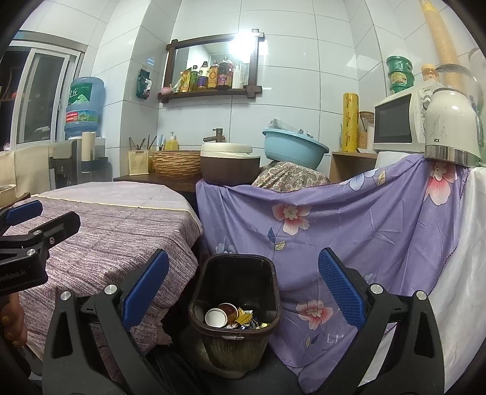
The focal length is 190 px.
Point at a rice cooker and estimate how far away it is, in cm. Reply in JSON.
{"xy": [229, 165], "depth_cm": 76.3}
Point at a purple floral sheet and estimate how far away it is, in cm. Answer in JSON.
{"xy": [364, 237], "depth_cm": 39.5}
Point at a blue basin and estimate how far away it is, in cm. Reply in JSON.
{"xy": [291, 149], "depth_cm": 79.4}
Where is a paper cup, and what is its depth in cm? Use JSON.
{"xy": [220, 315], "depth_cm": 45.9}
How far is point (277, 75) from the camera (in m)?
1.053
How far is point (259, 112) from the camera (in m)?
1.139
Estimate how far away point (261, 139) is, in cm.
118.1
